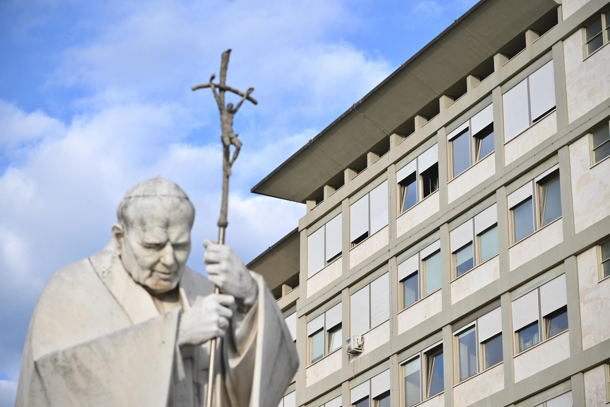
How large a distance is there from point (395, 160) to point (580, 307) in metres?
12.6

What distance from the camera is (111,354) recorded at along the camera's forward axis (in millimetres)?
8328

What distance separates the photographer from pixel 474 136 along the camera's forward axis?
4400 centimetres

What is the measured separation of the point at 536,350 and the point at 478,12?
11.4m

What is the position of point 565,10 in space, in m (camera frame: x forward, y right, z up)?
(41.00, 8.25, 6.13)

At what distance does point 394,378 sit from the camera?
1754 inches

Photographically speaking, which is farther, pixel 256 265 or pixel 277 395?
pixel 256 265

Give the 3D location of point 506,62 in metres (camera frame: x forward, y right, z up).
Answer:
(43.34, 6.75, 4.71)

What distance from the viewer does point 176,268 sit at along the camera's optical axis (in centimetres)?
878

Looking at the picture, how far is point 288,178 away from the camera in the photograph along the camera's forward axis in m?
52.3

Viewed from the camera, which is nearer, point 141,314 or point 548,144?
point 141,314

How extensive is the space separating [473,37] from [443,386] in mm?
11655

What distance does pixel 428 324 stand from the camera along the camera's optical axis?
43562 mm

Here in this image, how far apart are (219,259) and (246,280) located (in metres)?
0.30

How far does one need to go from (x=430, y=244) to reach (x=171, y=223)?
36.5 meters

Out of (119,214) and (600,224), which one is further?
(600,224)

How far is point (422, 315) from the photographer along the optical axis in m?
44.2

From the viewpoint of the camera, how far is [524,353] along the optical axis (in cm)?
3859

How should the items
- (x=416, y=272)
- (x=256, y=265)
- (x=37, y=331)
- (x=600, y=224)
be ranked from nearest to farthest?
1. (x=37, y=331)
2. (x=600, y=224)
3. (x=416, y=272)
4. (x=256, y=265)

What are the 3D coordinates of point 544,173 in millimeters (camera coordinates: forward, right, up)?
(40125, 7431, 934)

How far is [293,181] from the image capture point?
172ft

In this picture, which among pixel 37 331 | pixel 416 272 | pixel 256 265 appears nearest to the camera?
pixel 37 331

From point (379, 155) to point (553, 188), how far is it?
37.6 feet
